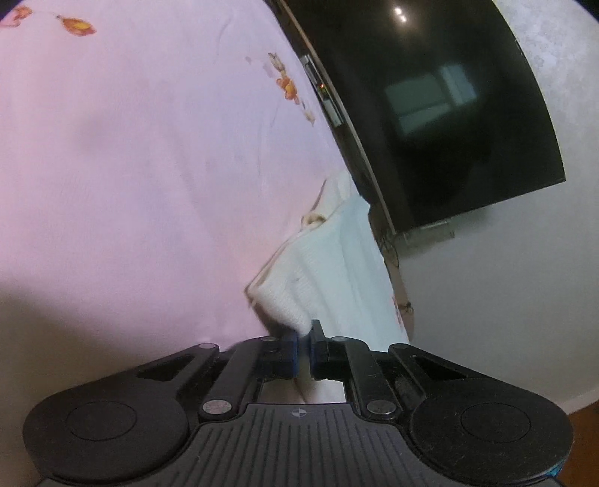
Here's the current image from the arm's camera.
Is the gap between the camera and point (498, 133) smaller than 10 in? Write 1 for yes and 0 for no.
0
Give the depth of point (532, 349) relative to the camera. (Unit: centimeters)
Its depth is about 110.5 cm.
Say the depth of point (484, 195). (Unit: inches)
The camera is 30.1 in from point (484, 195).
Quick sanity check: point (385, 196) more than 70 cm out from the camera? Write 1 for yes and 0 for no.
1
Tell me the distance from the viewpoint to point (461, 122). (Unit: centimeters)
About 70.5 cm from the camera.
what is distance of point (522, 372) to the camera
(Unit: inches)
45.9 in.
